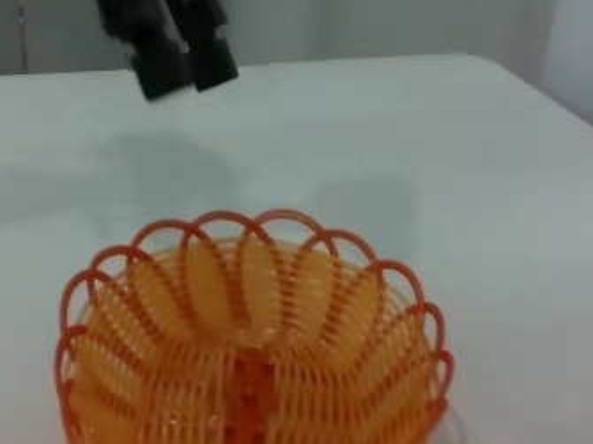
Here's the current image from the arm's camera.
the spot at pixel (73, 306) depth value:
49 cm
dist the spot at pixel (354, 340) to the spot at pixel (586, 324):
14 cm
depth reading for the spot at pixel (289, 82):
78 cm
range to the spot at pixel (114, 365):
40 cm
